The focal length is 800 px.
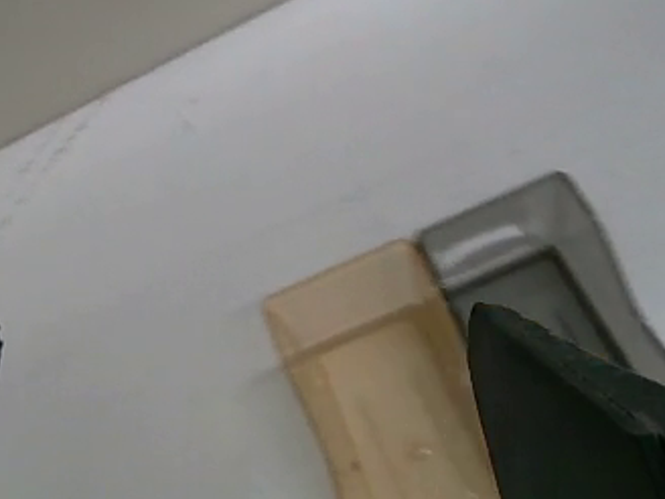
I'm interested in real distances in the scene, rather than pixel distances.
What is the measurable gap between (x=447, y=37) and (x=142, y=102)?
0.21 metres

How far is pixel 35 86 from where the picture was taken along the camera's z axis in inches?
21.56

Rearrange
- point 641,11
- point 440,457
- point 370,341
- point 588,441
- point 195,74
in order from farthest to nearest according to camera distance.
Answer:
point 195,74 → point 641,11 → point 370,341 → point 440,457 → point 588,441

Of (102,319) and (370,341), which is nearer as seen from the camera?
(370,341)

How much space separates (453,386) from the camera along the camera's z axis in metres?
0.41

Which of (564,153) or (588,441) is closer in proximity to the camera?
(588,441)

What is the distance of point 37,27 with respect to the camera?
20.15 inches

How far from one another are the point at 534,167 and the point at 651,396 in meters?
0.38

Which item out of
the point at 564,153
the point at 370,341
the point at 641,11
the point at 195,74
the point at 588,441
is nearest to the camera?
the point at 588,441

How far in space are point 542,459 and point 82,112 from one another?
1.669 ft

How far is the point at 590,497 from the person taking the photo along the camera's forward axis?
0.325 ft

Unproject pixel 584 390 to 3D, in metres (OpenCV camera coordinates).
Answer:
(0.031, 0.017, 0.101)

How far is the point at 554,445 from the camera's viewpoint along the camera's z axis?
111 mm

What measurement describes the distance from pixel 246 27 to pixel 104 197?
0.16 m

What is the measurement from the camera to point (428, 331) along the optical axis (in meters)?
0.43

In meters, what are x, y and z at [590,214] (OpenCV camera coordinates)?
(0.139, -0.019, 0.444)

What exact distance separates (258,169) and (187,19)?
137 mm

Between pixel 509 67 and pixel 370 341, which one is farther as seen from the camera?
pixel 509 67

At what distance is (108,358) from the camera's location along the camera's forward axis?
18.20 inches

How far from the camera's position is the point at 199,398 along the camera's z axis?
43.9 cm

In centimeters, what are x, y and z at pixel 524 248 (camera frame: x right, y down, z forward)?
(10.2, -0.1, 44.1)

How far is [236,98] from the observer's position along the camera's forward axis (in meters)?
0.54

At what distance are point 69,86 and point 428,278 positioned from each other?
31.5 cm
